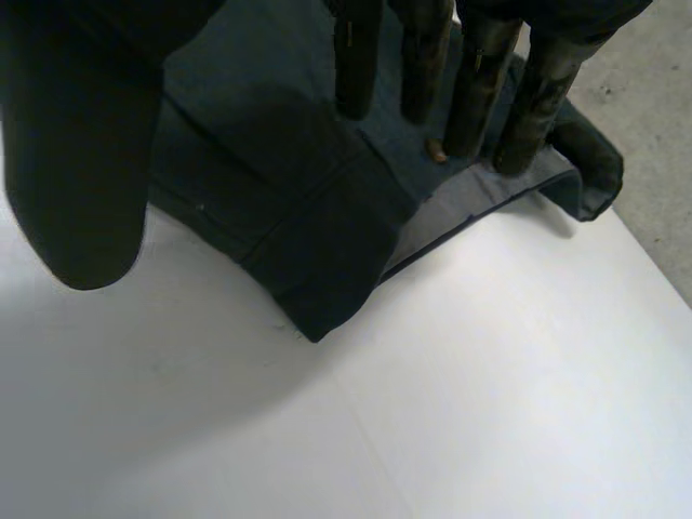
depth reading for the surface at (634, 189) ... 534 mm
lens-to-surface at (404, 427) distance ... 160 mm
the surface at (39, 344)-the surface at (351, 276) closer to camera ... the surface at (39, 344)
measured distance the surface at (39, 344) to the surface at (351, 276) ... 111 mm
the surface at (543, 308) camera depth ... 267 mm
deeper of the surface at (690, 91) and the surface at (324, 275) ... the surface at (690, 91)
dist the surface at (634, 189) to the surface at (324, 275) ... 529 mm
